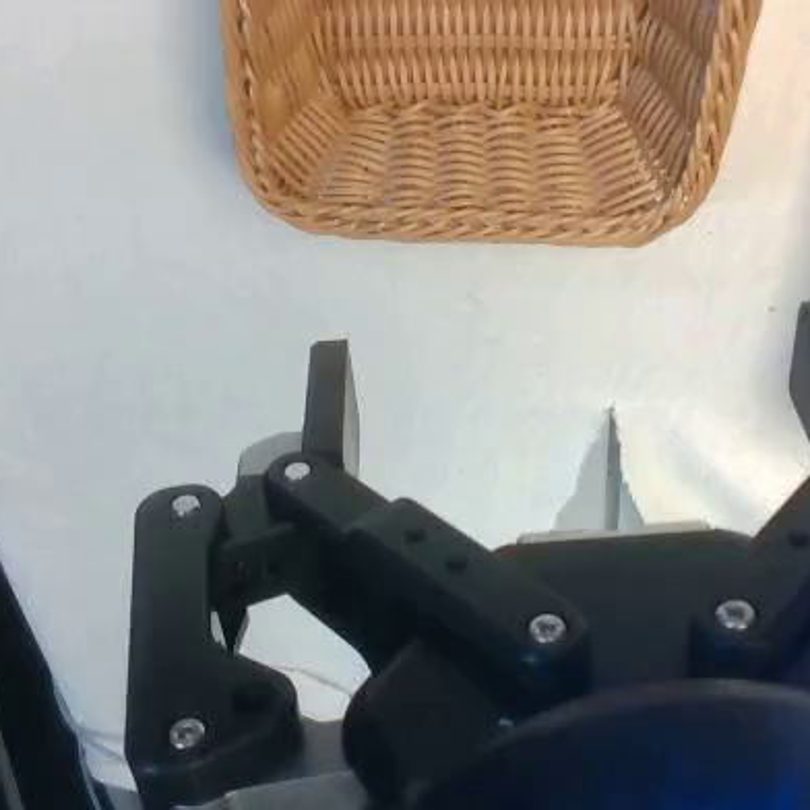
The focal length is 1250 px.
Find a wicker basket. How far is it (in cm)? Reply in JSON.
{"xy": [567, 122], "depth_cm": 55.6}
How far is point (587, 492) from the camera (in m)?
0.743
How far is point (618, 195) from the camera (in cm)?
54.0
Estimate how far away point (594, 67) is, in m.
0.540
